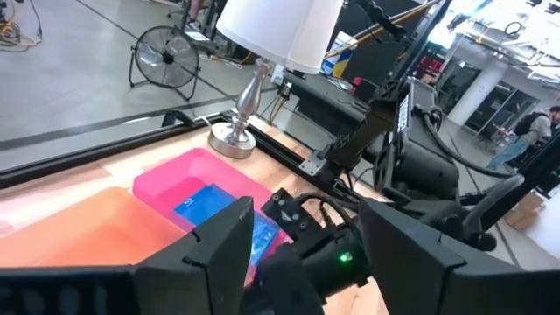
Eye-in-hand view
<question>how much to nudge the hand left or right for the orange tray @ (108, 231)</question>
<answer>Maybe 10.8 in left.</answer>
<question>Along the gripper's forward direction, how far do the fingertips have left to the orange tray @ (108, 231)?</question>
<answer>Approximately 10.4 in.</answer>
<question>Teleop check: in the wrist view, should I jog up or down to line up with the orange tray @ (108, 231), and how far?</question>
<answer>Target offset 7.5 in down.</answer>
